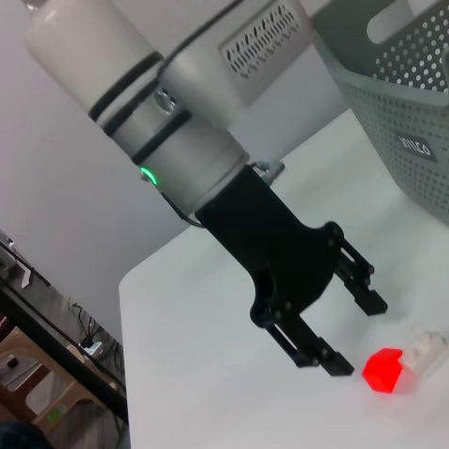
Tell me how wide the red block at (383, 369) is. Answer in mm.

Around 23mm.

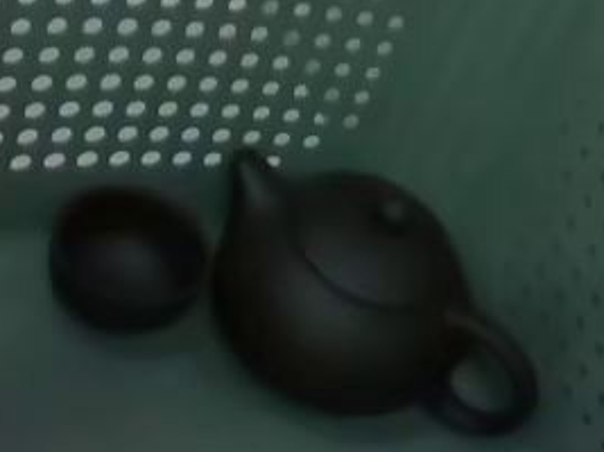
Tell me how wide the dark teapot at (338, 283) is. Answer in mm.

Around 87mm.

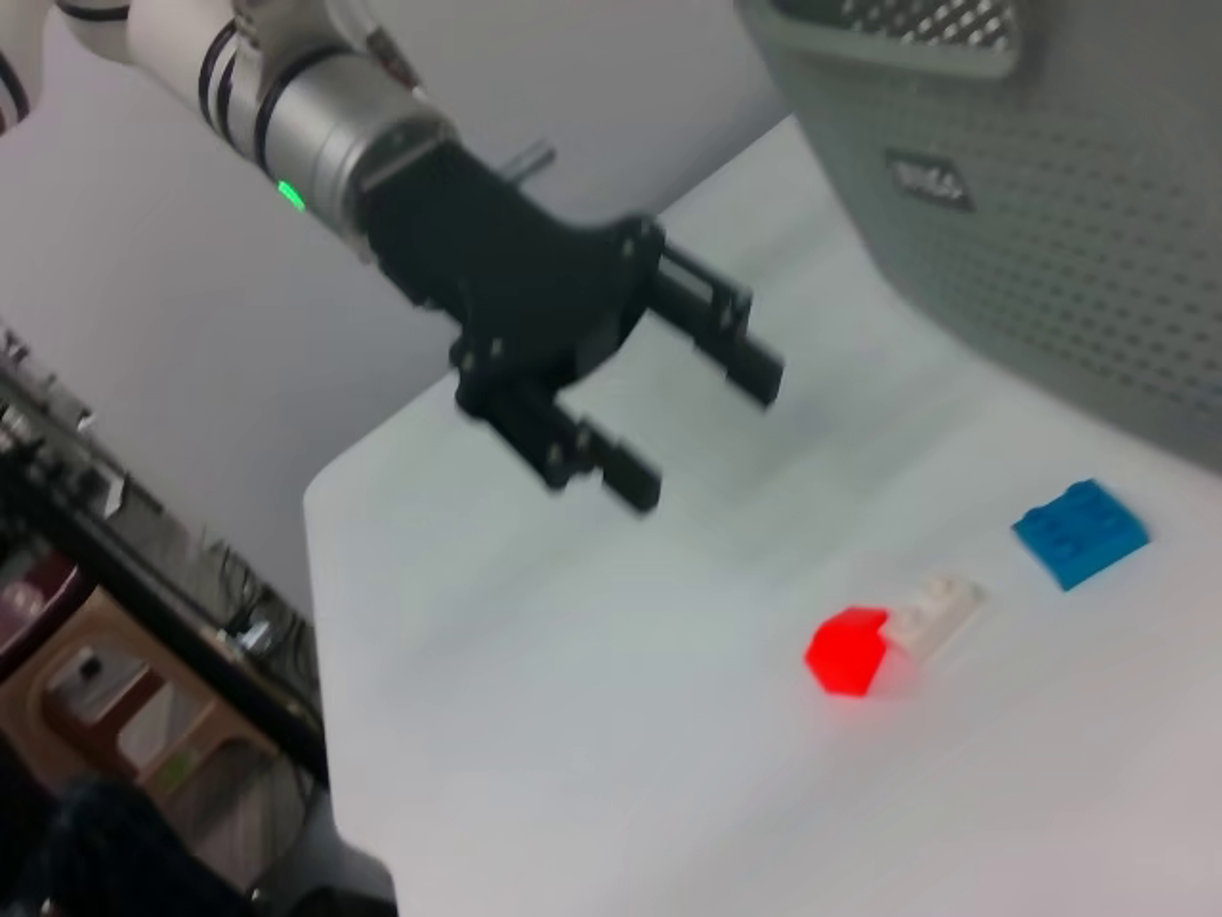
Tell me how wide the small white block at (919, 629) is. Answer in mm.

Around 18mm.

